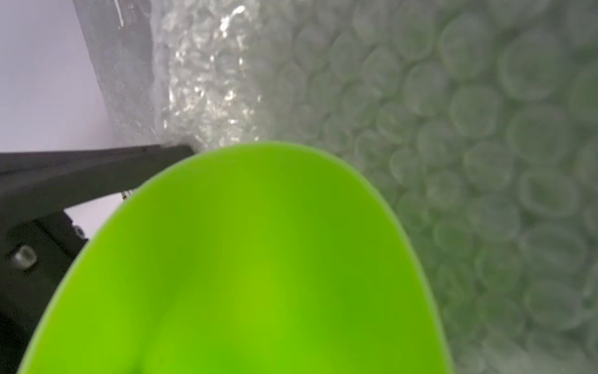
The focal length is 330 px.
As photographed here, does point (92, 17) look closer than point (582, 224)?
No

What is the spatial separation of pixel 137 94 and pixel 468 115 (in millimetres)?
243

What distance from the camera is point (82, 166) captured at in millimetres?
99

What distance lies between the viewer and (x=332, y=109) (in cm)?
10.1

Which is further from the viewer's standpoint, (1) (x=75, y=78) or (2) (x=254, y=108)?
(1) (x=75, y=78)

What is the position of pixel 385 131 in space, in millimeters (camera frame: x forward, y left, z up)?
(90, -21, 13)

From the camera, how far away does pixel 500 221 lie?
0.249 ft

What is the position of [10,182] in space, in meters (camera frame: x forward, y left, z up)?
(0.091, 0.090, 0.002)

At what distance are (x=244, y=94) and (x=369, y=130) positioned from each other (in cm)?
5.9

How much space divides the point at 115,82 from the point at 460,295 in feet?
1.02

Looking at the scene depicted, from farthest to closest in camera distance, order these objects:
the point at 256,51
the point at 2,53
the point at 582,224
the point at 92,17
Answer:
the point at 2,53, the point at 92,17, the point at 256,51, the point at 582,224

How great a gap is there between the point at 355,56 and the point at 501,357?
7.9cm

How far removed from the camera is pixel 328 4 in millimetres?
91

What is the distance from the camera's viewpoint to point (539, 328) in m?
0.08

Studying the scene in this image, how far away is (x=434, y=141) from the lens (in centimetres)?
8.1

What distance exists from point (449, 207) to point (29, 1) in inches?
18.04

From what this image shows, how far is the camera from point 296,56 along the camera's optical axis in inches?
4.13

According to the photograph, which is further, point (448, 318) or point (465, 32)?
point (448, 318)

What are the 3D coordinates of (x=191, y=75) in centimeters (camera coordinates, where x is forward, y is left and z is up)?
(15.8, 5.3, 5.0)

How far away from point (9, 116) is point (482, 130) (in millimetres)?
488

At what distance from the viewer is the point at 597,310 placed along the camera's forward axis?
0.223 feet

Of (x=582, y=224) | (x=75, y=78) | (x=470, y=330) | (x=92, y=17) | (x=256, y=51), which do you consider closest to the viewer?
(x=582, y=224)

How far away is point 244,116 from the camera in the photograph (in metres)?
0.14
